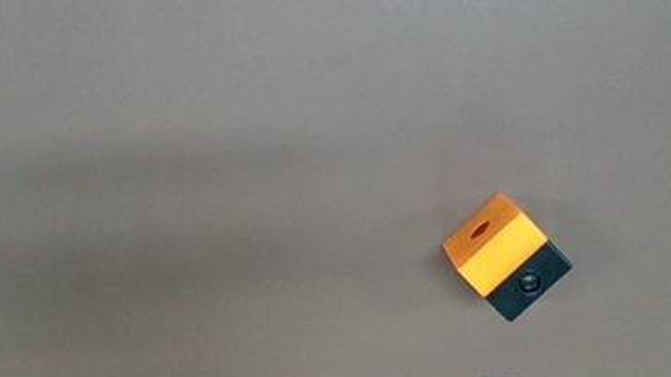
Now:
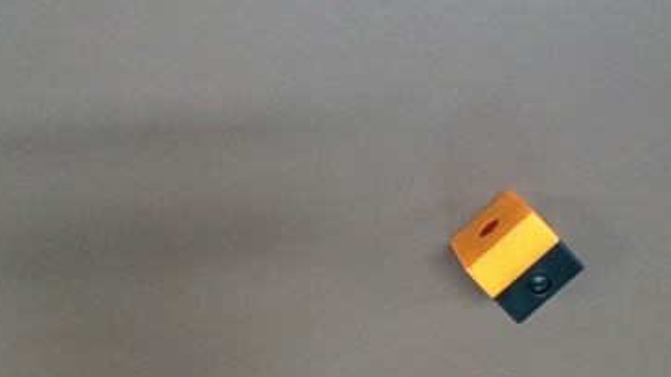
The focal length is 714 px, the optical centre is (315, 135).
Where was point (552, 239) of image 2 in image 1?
[541, 239]
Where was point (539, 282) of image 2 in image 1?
[529, 281]
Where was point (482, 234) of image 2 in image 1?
[473, 236]
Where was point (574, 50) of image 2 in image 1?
[559, 57]
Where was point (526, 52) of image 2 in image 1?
[513, 59]
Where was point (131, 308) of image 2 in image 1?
[133, 311]
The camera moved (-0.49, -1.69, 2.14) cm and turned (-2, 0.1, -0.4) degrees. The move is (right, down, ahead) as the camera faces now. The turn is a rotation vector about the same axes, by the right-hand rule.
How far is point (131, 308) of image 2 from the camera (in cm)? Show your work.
In image 1: (133, 311)
Lens distortion: small
With the camera's turn undone = (133, 311) rotated by (2, -0.1, 0.4) degrees = (132, 284)
Disparity in y = 284 − 308 = -24 px
Pixels from centre = 284 − 135 = 149 px
Depth = (focal length × move down − pixels from centre × move ahead) ÷ disparity = (714 × (-1.69) − 149 × 2.14) ÷ (-24) = (-1206.66 − 318.86) ÷ (-24) = -1525.52 ÷ (-24) = 63.6 cm
